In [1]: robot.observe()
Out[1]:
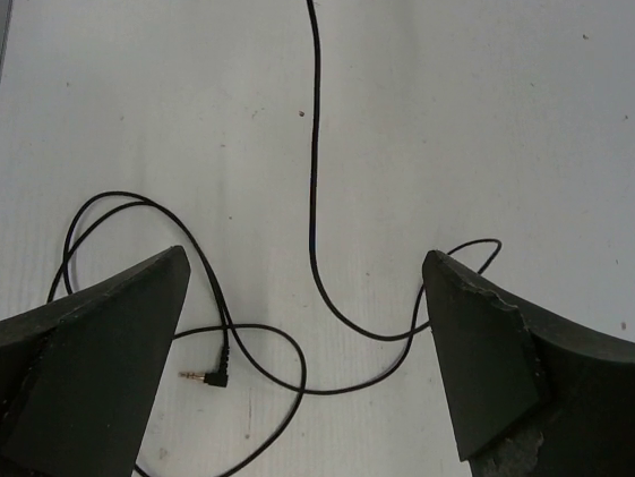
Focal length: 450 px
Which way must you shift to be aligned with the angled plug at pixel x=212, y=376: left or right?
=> left
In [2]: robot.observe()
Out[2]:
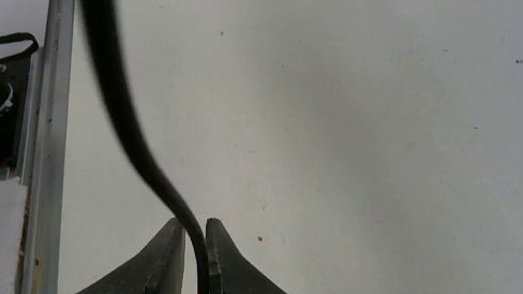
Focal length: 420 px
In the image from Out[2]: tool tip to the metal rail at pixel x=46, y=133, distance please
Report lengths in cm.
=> roughly 42.1 centimeters
